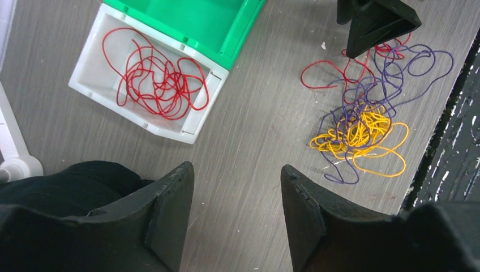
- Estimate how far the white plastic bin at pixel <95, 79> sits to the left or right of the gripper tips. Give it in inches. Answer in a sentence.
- I'd say 8.2 in to the left.
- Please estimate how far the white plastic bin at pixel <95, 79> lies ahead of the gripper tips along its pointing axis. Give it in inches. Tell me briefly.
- Estimated 8.3 in.
